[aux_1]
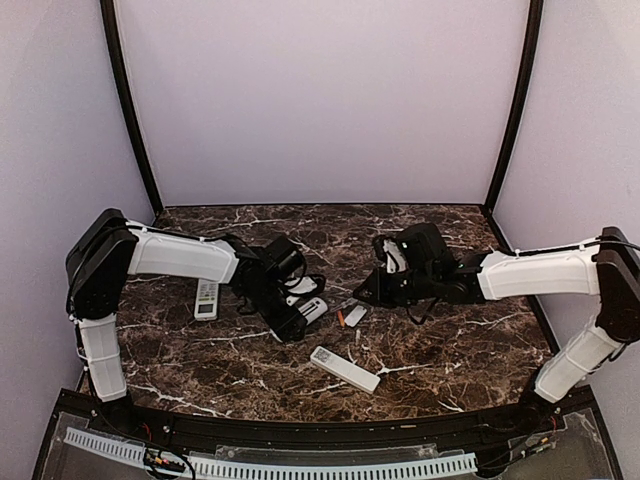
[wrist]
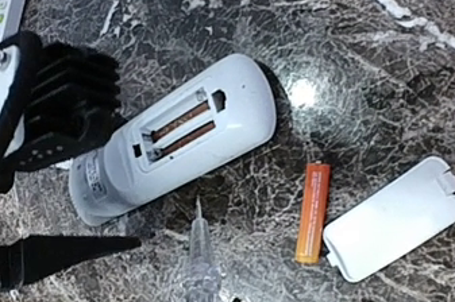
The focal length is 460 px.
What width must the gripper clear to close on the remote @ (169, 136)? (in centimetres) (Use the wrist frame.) 4.3 cm
